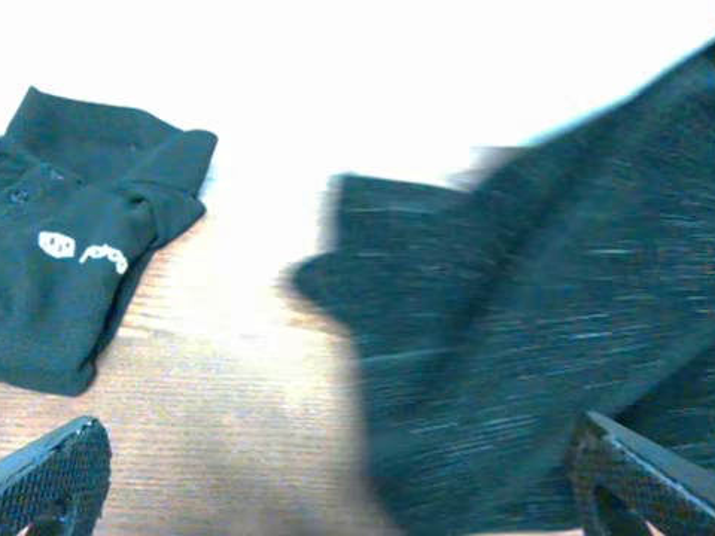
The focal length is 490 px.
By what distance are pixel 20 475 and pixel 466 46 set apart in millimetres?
597

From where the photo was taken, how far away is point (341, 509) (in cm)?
23.9

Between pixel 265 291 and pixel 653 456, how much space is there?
309mm

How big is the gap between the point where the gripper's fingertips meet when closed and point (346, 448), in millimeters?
184

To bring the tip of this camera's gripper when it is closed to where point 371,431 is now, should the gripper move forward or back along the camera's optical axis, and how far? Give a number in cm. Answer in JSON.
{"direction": "forward", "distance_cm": 18.0}

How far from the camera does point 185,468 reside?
0.803 ft

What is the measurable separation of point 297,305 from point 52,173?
0.762 ft

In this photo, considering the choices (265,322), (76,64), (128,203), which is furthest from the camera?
(76,64)

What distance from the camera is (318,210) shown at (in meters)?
0.46

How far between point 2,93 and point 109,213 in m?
0.33

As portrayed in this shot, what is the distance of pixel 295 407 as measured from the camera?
0.28 metres

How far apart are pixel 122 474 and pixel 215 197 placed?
282 millimetres

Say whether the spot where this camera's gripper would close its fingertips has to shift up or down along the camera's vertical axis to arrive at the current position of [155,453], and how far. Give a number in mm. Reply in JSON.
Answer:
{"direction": "down", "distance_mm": 64}

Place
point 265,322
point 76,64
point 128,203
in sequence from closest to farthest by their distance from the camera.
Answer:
point 265,322
point 128,203
point 76,64

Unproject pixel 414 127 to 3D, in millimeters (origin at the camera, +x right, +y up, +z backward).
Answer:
(70, 177, -613)

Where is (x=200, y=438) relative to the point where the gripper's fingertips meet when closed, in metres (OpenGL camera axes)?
(-0.080, -0.060, -0.165)

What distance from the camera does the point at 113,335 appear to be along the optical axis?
30.8 cm

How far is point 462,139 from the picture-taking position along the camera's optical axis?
24.76 inches

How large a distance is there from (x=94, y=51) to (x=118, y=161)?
18.7 centimetres

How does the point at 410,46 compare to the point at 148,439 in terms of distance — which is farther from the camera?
the point at 410,46

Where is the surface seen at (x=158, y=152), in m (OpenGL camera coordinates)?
(-0.181, 0.105, -0.429)

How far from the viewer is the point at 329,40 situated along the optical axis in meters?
0.54

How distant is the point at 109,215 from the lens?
1.147ft

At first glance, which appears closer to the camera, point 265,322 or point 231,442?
point 231,442

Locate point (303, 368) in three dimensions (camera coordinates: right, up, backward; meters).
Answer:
(-0.035, -0.064, -0.308)

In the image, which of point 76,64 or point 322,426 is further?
point 76,64

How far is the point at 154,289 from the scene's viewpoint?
13.74 inches
